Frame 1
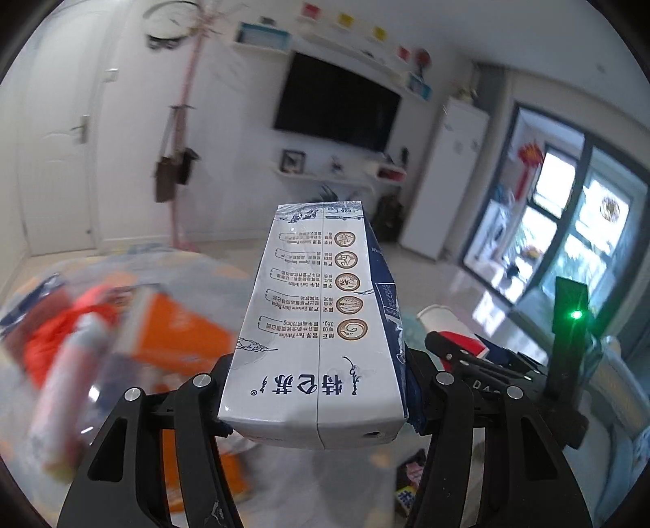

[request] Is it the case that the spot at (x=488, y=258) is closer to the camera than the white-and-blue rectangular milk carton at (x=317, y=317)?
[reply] No.
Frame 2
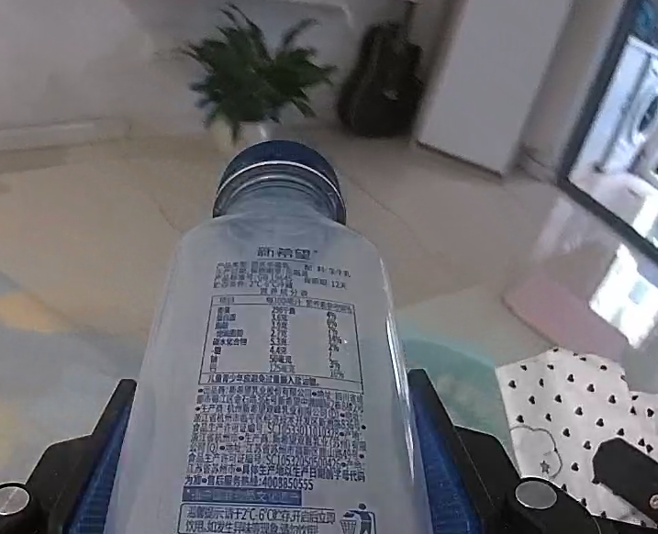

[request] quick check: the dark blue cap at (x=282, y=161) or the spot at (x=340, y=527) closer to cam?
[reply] The spot at (x=340, y=527).
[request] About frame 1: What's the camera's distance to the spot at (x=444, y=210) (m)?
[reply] 2.25 m.
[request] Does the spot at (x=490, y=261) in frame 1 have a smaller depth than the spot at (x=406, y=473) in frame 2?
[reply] No.
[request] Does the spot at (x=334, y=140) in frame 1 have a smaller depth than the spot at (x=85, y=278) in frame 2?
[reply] No.
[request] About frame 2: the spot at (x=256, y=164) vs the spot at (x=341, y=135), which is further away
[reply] The spot at (x=341, y=135).
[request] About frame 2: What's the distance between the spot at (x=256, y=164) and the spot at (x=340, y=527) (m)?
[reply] 0.11 m.
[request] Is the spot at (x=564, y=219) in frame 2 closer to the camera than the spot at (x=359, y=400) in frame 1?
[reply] No.
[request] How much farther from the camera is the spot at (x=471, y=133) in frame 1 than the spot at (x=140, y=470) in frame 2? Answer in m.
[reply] 1.74 m.
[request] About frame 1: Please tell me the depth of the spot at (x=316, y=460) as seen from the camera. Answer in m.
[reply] 0.18 m.
